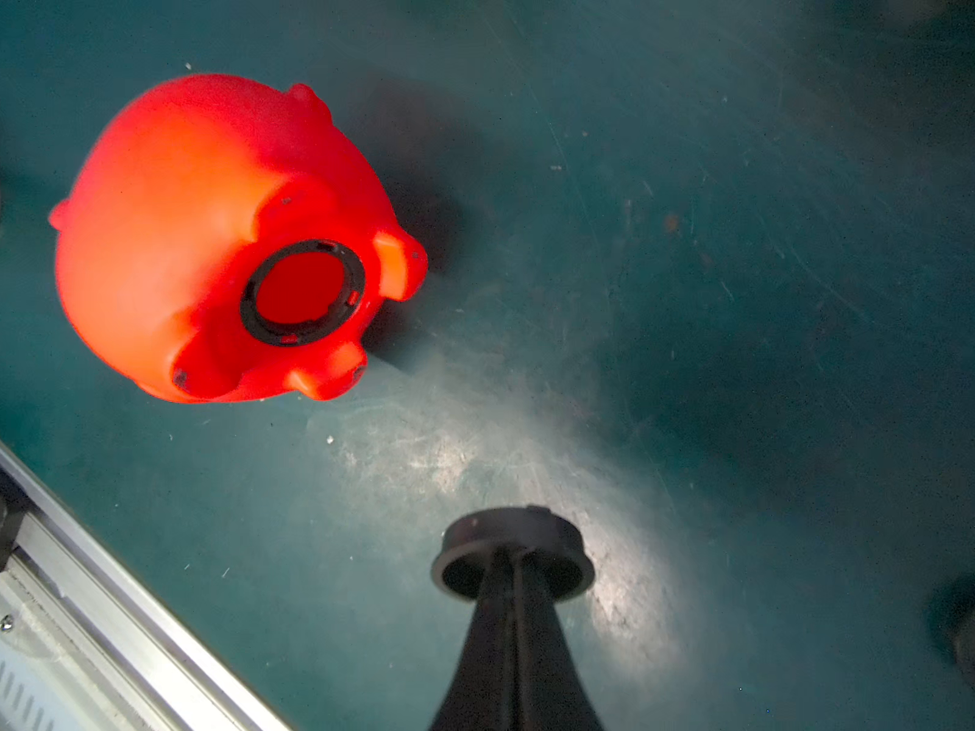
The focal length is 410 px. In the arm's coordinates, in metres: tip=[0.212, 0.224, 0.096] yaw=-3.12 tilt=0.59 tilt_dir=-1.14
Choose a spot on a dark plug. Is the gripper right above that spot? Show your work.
Dark plug: at (510, 529)
Spot straight below the gripper: (555, 485)
Offset right in the image ~ 0.002 m
Offset up in the image ~ 0.013 m (measured in the arm's xy plane; from this camera angle, the point appears below the landing spot)
Image right, in the arm's axes = (cos(yaw), sin(yaw)) = (cos(-3.12), sin(-3.12)) = (-1.000, -0.022)
Image up, in the arm's axes = (-sin(yaw), cos(yaw)) = (0.022, -1.000)
Move = offset right * image right + offset up * image up = 0.002 * (-1.000, -0.022) + 0.013 * (0.022, -1.000) = (-0.002, -0.013) m
Target = tip + move = (0.212, 0.224) + (-0.002, -0.013) = (0.210, 0.211) m
Distance to move = sqrt((-0.002)**2 + (-0.013)**2) = 0.013 m
Lined up (within 0.02 m)? 0.013 < 0.02, so yes
